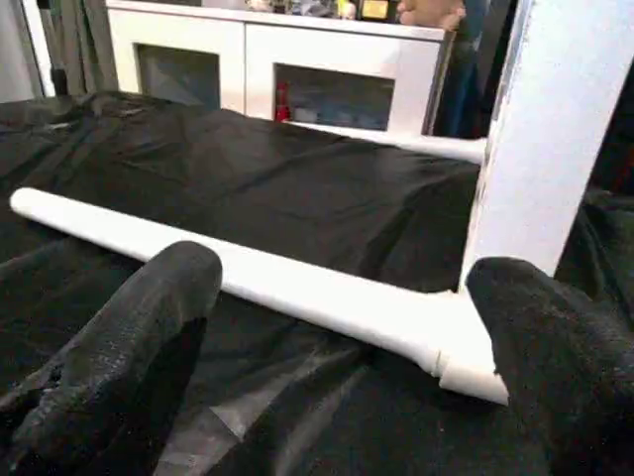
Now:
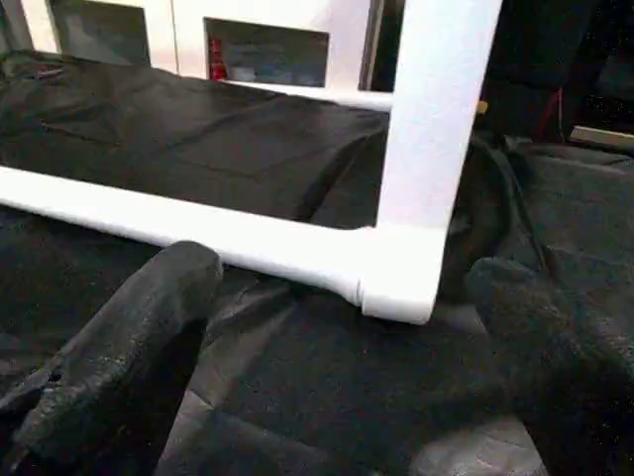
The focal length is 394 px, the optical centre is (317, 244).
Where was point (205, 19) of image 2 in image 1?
[275, 64]
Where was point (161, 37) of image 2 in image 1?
[233, 80]
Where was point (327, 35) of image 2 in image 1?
[393, 81]
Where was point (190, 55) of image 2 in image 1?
[258, 97]
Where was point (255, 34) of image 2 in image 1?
[320, 78]
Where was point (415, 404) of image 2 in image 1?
out of view
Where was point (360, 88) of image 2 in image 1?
[422, 133]
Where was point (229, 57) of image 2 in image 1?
[293, 98]
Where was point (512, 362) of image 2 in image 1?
on the gripper
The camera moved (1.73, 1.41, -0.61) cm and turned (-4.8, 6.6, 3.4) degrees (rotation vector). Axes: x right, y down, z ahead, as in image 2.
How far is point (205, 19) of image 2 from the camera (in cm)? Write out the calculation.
Same point in image 1: (275, 64)
Lens distortion: small
Without the rotation = (275, 64) rotated by (4.8, -6.6, -3.4) degrees = (213, 22)
Parallax in x = 213 − 205 = 8 px, too small to triangulate
Depth ≈ 72.3 cm
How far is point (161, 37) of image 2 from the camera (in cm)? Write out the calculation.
Same point in image 1: (233, 80)
Lens distortion: small
Without the rotation = (233, 80) rotated by (4.8, -6.6, -3.4) degrees = (168, 40)
Parallax in x = 168 − 161 = 7 px, too small to triangulate
Depth ≈ 75.8 cm
